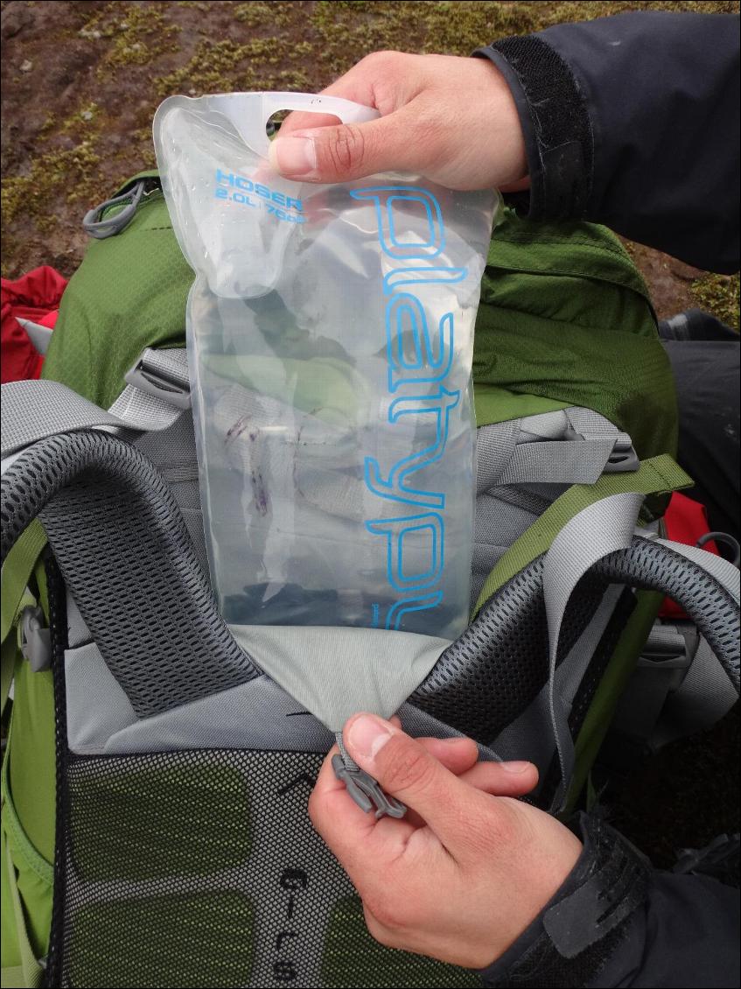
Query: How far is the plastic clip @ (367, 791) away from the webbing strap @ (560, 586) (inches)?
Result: 5.4 in
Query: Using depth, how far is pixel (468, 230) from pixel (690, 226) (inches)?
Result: 5.7 in
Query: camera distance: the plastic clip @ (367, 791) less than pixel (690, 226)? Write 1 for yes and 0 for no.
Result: 1
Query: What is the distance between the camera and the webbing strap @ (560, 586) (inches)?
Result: 22.9 in
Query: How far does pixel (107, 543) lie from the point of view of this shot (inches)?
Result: 23.1 in
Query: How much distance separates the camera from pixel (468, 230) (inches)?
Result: 26.6 in
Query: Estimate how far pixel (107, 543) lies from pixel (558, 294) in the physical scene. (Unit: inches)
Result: 12.3 in
